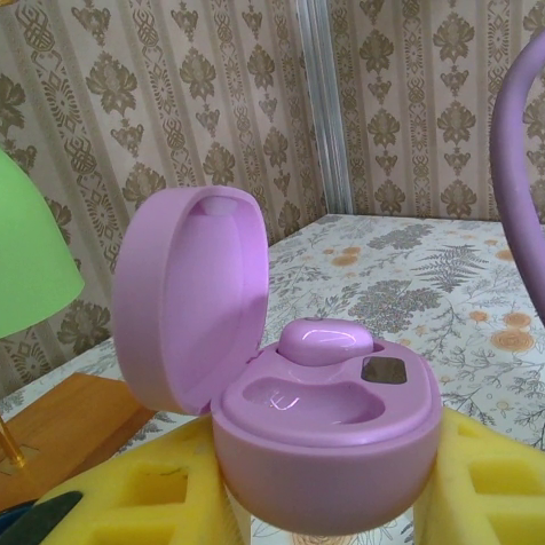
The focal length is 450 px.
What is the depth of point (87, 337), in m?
0.561
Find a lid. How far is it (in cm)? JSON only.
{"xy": [190, 277], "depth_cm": 8.7}
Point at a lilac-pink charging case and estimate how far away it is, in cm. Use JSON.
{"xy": [325, 451], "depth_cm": 6.0}
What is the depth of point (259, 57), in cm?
75.1
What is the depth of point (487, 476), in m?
0.070
